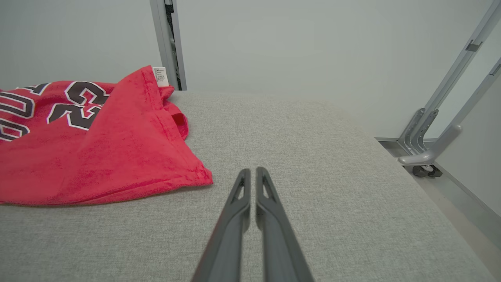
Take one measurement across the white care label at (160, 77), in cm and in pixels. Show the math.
Actual span ≈ 3.2 cm
Opposite edges: (158, 67), (163, 86)
Apparent span = √((163 − 158)² + (86 − 67)²) = 20 px
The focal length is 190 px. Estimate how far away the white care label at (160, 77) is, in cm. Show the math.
Distance = focal length × actual span / apparent span = 190 × 3.2 / 20 = 30.4 cm
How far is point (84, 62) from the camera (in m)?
0.573
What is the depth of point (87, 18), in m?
0.505
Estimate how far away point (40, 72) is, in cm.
56.9
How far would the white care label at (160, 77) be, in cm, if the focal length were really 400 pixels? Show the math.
Distance = focal length × actual span / apparent span = 400 × 3.2 / 20 = 64.0 cm
